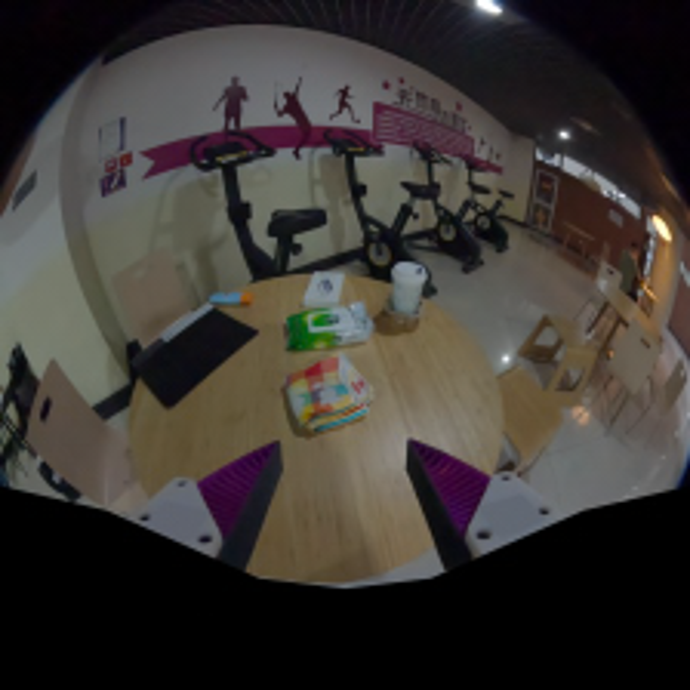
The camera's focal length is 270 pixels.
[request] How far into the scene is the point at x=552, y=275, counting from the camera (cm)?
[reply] 319
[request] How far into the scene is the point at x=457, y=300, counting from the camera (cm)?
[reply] 243
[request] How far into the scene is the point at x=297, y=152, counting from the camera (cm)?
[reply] 185
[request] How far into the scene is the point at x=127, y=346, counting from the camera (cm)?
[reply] 166
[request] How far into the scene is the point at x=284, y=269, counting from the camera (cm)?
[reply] 145
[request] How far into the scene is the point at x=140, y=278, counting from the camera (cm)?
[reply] 105
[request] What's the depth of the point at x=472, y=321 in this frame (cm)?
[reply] 217
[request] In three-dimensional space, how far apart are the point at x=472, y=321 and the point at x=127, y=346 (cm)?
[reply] 294
